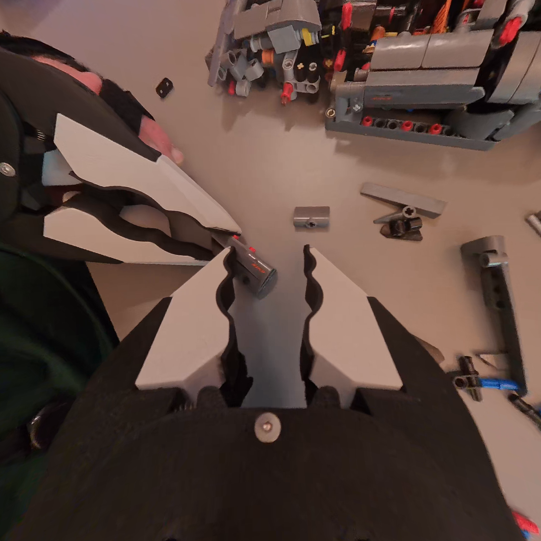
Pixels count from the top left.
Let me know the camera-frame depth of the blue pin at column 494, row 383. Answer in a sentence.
I'd estimate 4.9 inches.

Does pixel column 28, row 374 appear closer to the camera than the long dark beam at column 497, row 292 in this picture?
No

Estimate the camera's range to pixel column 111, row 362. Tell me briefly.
Roughly 2.6 inches from the viewpoint.

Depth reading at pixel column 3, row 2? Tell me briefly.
About 10.0 inches from the camera.

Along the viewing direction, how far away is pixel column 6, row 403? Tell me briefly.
5.7 inches from the camera.

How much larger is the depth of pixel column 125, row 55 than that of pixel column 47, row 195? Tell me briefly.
Looks like 3.3 inches.

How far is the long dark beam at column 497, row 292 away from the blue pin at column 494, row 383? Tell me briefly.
About 2.0 inches apart.

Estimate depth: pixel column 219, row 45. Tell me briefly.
Roughly 6.2 inches from the viewpoint.

